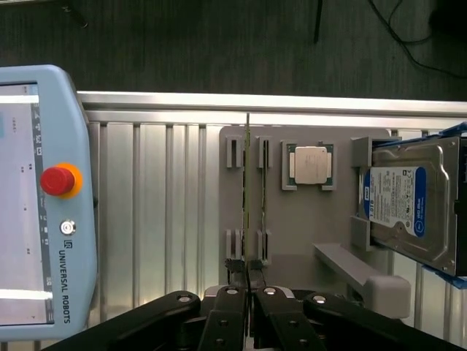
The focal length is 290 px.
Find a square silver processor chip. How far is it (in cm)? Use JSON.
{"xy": [310, 162], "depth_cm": 33.1}
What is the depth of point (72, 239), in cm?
30.4
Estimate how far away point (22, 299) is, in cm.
31.3
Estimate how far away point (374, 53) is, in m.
1.221
